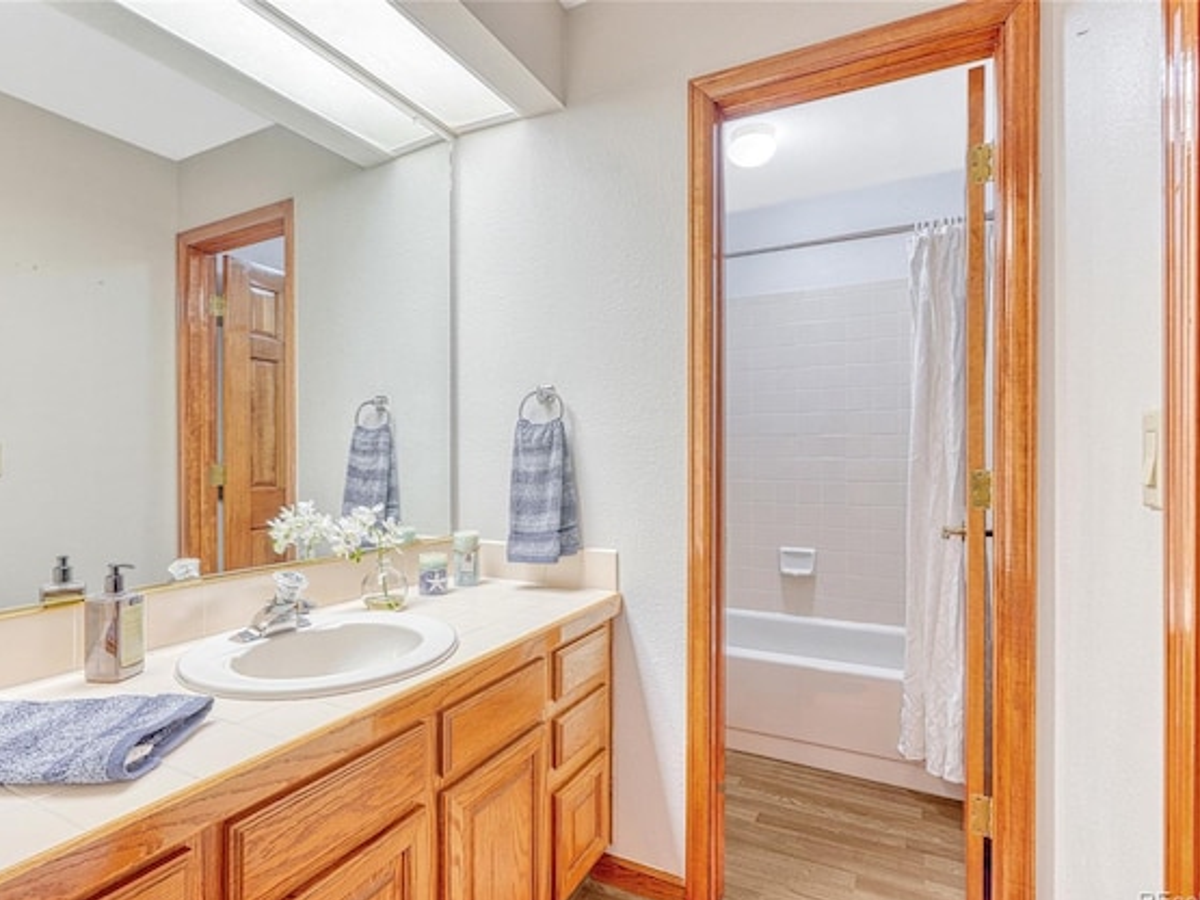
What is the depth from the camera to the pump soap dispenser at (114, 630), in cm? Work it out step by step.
Opposite edges: (113, 563), (113, 683)
Actual size across the line of sight ≈ 19.9 cm
Size in the image = 683 - 563 = 120 px
Focal length ≈ 610 px
Depth = focal length · actual size / size in the image = 610 · 19.9 / 120 = 101.2 cm
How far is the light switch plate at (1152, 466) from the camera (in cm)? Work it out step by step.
Opposite edges: (1152, 411), (1152, 510)
Actual size across the line of sight ≈ 11.1 cm
Size in the image = 510 - 411 = 99 px
Depth = focal length · actual size / size in the image = 610 · 11.1 / 99 = 68.4 cm
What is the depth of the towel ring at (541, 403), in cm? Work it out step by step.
Opposite edges: (518, 403), (564, 403)
Actual size across the line of sight ≈ 13.8 cm
Size in the image = 564 - 518 = 46 px
Depth = focal length · actual size / size in the image = 610 · 13.8 / 46 = 183.0 cm
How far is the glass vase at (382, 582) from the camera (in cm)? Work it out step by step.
Opposite edges: (385, 554), (385, 610)
Actual size across the line of sight ≈ 14.6 cm
Size in the image = 610 - 554 = 56 px
Depth = focal length · actual size / size in the image = 610 · 14.6 / 56 = 159.0 cm
